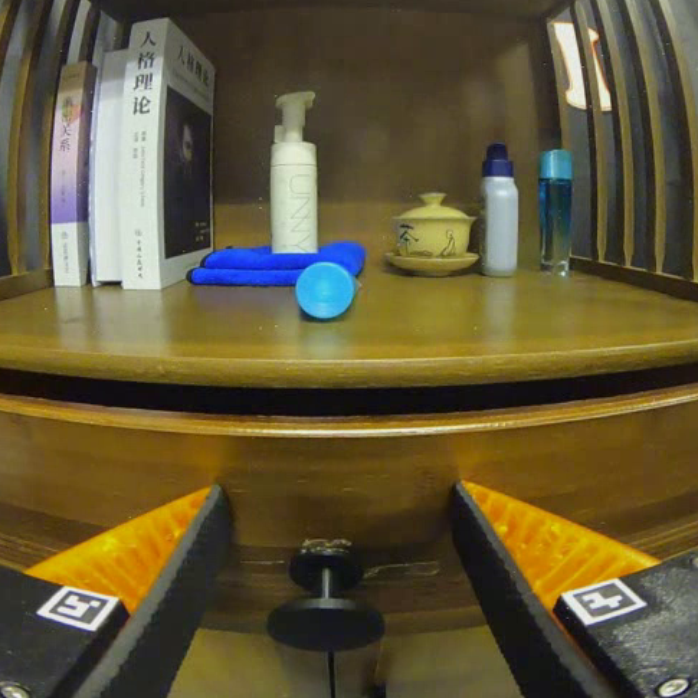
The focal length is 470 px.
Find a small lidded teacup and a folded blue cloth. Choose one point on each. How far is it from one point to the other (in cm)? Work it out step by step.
Small lidded teacup: pixel (433, 235), depth ≈ 40.3 cm
Folded blue cloth: pixel (264, 264), depth ≈ 38.3 cm
Gap in the image plane ≈ 14.8 cm
Depth gap = 40.3 - 38.3 = 2.0 cm
Total distance = √(gap in the image plane² + depth gap²) = √(14.8² + 2.0²) = 14.9 cm
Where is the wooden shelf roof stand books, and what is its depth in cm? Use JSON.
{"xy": [134, 156], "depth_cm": 33.8}
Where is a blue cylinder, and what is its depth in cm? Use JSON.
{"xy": [325, 289], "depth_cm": 25.0}
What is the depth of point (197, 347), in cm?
20.2
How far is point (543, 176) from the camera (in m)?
0.424
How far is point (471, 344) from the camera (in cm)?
19.9
